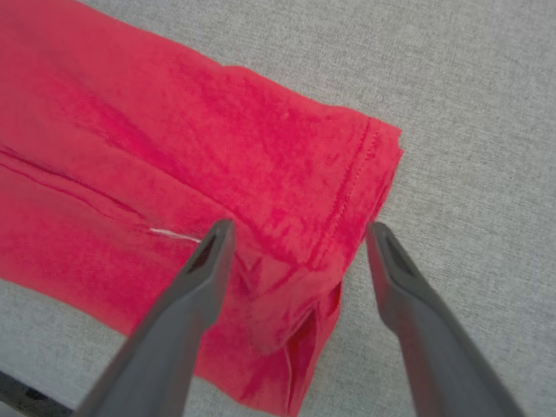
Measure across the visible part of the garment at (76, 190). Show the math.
Real size ≈ 14.2 cm
Edge pixels: (37, 291), (140, 30)
Apparent size = √((140 − 37)² + (291 − 30)²) = 281 px
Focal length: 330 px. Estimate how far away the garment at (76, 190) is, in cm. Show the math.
Depth = focal length × real size / apparent size = 330 × 14.2 / 281 = 16.7 cm
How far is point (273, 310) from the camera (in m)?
0.14
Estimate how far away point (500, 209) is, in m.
0.16
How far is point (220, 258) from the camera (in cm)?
9.1
